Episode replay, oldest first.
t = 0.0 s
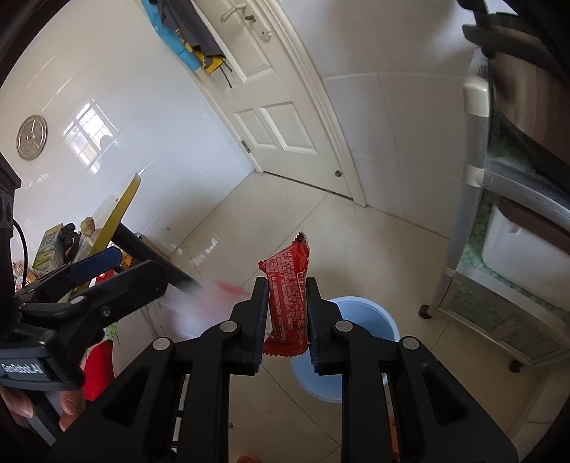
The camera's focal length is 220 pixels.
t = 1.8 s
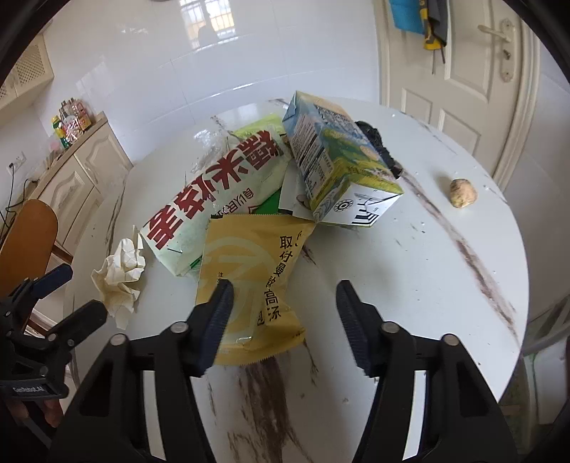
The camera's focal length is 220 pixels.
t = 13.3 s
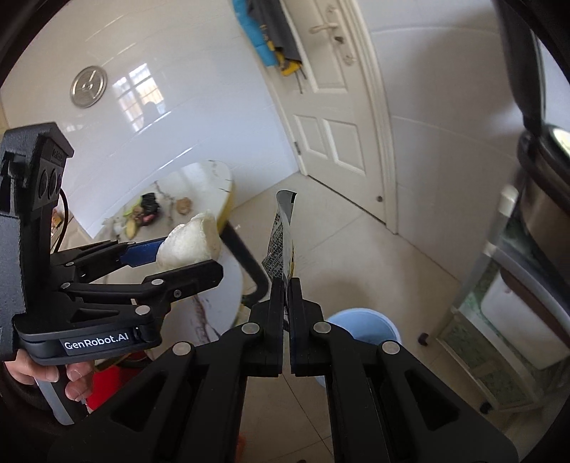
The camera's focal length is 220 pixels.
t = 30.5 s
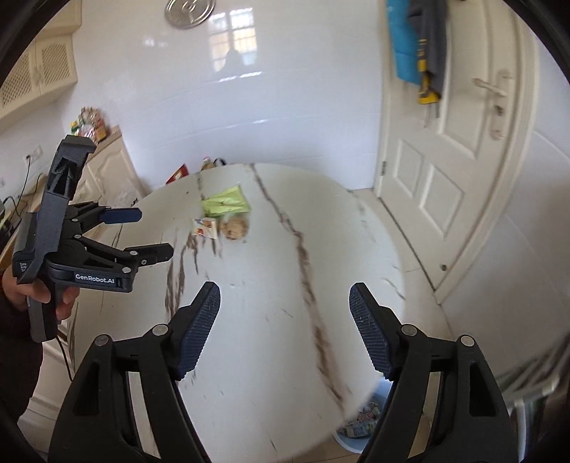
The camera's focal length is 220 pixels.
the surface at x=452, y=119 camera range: 0.596 m
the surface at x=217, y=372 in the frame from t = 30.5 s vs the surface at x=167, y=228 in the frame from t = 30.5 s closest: the surface at x=217, y=372 in the frame from t = 30.5 s
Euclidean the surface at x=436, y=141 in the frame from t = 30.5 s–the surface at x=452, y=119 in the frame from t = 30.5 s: 0.155 m
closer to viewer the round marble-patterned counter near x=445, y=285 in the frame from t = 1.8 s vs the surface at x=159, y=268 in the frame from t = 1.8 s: the round marble-patterned counter near x=445, y=285 in the frame from t = 1.8 s
